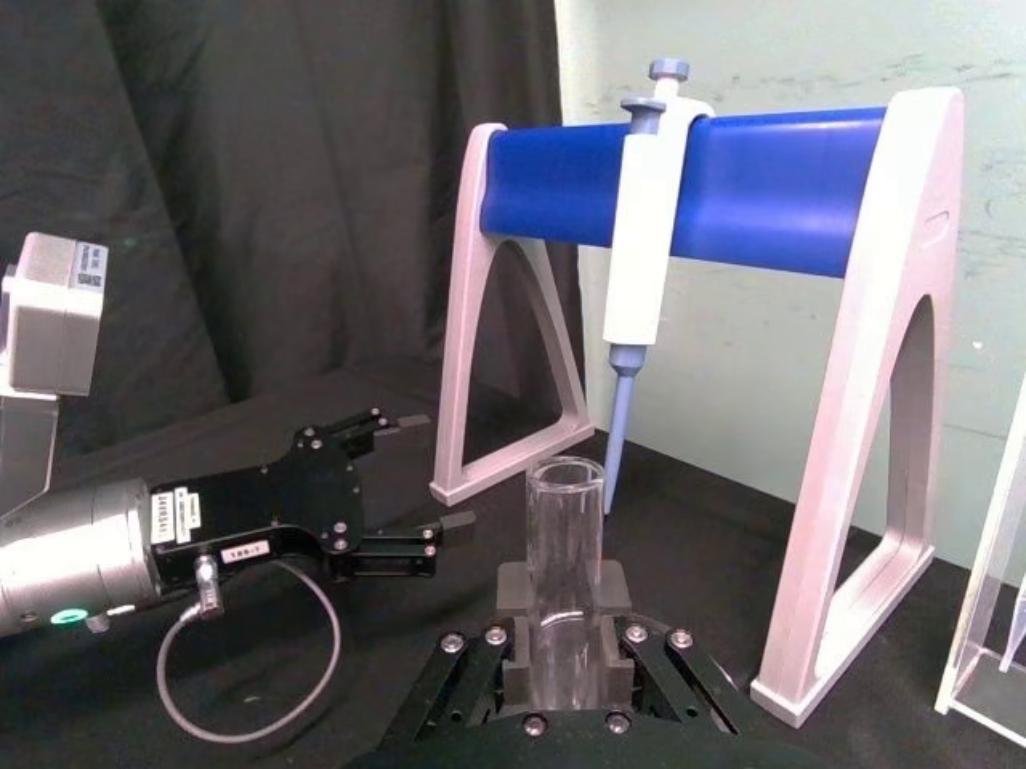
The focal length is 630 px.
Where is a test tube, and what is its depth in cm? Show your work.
Location: (565, 680)
Edge pixels: (531, 583), (598, 583)
Span in the image = 598 - 531 = 67 px
Real span ~ 1.5 cm
Depth = focal length * real span / span in the image = 630 * 1.5 / 67 = 14.1 cm
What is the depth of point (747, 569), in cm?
41.7
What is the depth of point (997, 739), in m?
0.291
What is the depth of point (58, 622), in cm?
26.7
